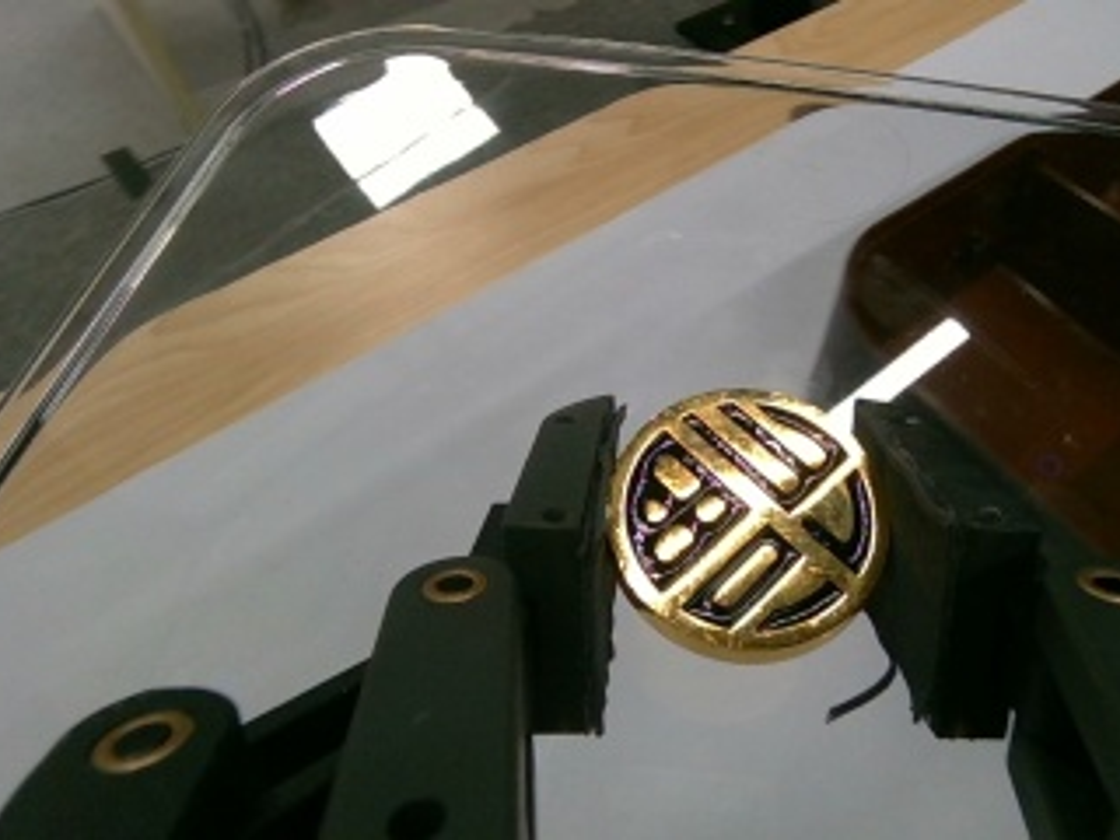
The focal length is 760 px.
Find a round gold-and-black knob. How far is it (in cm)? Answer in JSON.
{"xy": [743, 523], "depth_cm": 9.0}
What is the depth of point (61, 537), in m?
0.257
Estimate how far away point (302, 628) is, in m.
0.242
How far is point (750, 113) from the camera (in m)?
0.391
